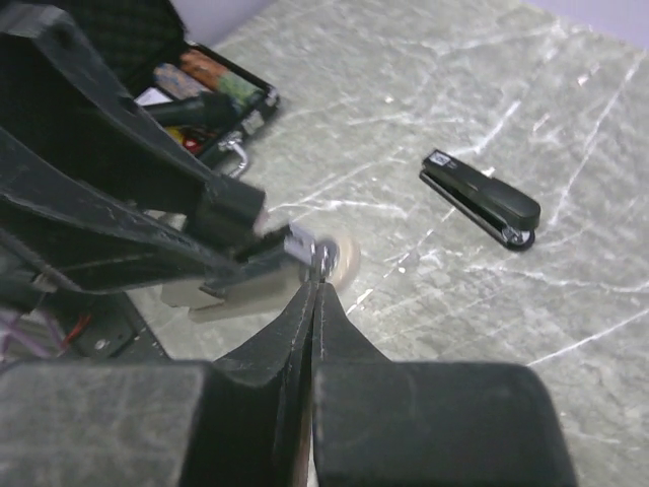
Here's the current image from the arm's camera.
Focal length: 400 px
- Please estimate how far pixel (455, 174) lies from pixel (617, 342). (Unit: inches)
- 9.0 in.
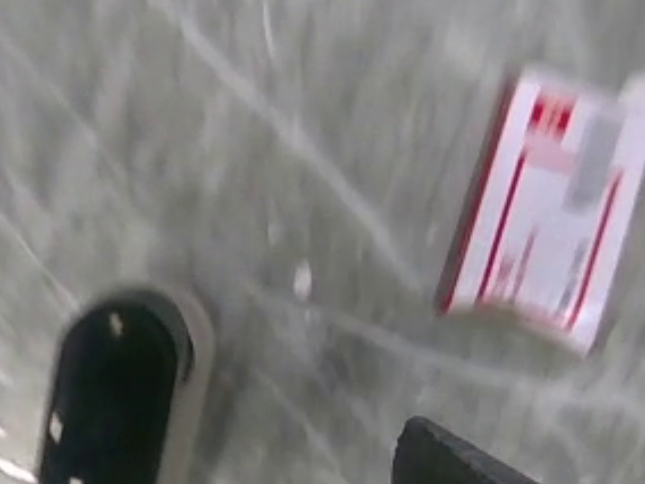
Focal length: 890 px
- Please estimate how far pixel (587, 266) lies from pixel (132, 39). (Unit: inches)
- 5.5 in.
